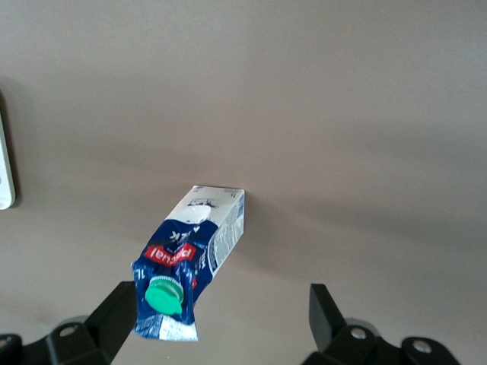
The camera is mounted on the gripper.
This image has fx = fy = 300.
Operator: Ignore everything else; how wide is the green cap located at [164, 290] (mm)? Return JSON.
Robot: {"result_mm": 31}
Operator: Compute the depth of the green cap located at [164, 290] in camera coordinates. [mm] Return JSON.
Robot: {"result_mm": 242}
